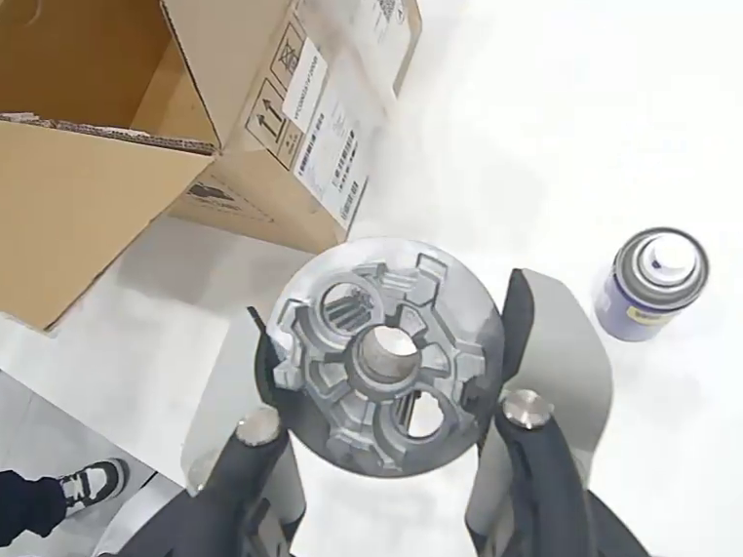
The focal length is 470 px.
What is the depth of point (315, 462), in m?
0.365
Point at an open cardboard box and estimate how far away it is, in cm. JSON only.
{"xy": [88, 63], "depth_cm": 45.1}
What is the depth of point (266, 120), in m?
0.269
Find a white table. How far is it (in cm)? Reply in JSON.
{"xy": [622, 63], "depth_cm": 36.9}
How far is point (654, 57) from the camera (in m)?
0.363
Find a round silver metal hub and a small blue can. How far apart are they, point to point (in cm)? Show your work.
Round silver metal hub: at (384, 369), depth: about 10.6 cm
Small blue can: at (651, 285), depth: about 23.3 cm
Gap across the image: about 12.9 cm
Depth gap = 23.3 - 10.6 = 12.7 cm
Straight-line distance = sqrt(gap across the image^2 + depth gap^2) = sqrt(12.9^2 + 12.7^2) = 18.1 cm
